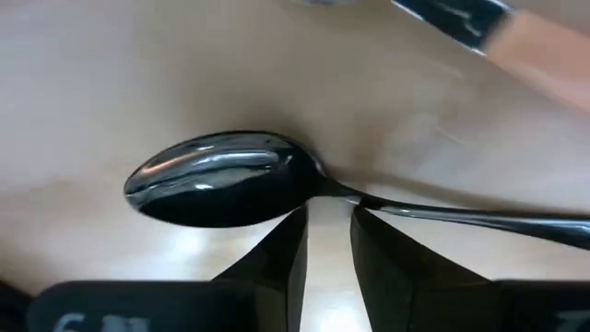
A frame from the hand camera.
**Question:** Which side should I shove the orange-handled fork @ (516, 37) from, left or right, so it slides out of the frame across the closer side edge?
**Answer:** Left.

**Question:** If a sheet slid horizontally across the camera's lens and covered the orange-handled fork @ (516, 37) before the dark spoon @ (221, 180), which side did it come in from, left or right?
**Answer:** Right.

